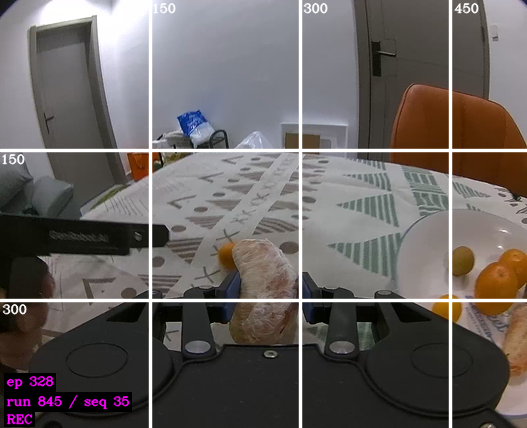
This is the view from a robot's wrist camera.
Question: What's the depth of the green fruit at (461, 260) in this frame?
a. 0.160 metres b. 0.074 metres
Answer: a.

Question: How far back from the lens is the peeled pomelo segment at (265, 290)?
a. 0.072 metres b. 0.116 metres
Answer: b.

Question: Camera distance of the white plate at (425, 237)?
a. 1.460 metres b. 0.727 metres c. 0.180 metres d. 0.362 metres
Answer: c.

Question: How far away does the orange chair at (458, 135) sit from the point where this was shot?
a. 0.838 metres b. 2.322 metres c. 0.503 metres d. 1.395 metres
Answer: c.

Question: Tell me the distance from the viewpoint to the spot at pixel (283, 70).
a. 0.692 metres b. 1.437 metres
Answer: b.

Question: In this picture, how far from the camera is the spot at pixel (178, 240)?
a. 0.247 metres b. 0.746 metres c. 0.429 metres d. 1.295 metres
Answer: a.

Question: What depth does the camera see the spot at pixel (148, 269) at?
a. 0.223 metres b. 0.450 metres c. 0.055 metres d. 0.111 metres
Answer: a.

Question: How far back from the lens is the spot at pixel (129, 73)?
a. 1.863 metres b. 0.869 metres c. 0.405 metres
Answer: a.

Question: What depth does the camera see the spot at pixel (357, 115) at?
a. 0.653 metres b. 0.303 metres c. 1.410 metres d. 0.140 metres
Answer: c.

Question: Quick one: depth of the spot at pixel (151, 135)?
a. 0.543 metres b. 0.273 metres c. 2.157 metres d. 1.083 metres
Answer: c.

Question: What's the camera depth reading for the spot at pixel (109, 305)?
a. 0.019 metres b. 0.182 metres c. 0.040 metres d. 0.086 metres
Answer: b.

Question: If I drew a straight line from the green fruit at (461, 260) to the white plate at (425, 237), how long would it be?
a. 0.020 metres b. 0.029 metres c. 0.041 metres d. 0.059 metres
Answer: c.

